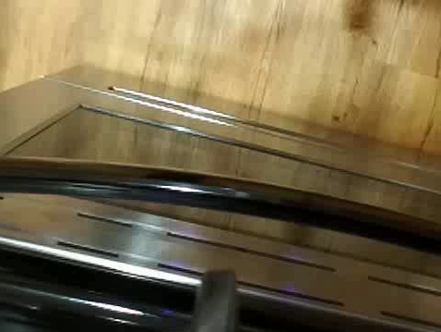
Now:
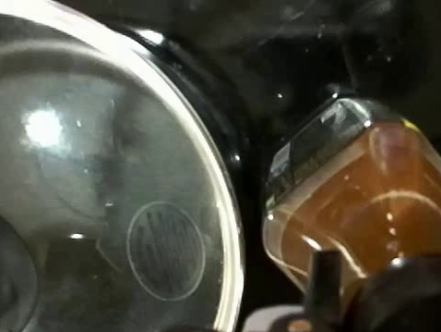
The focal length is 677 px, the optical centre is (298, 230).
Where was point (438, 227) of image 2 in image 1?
out of view
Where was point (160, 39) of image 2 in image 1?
out of view
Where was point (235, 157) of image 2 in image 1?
out of view
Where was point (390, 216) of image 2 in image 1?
out of view
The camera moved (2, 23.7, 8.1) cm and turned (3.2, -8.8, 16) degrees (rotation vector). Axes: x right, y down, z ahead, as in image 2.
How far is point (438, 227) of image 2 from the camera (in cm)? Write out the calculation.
In image 1: out of view, so can't triangulate
Depth by eye ≈ 17.5 cm
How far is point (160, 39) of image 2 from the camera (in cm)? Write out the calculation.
In image 1: out of view, so can't triangulate
Depth by eye ≈ 32.8 cm
